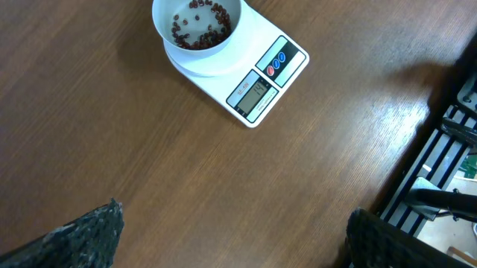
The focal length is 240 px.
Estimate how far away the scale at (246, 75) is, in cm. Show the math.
Actual span ≈ 15.3 cm
Edge pixels: (204, 91), (264, 18)
Span in the image = √((264 - 204)² + (91 - 18)²) = 94 px
Distance = focal length · actual span / span in the image = 240 · 15.3 / 94 = 39.1 cm
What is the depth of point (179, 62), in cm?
36.3
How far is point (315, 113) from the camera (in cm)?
39.2
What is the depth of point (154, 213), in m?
0.373
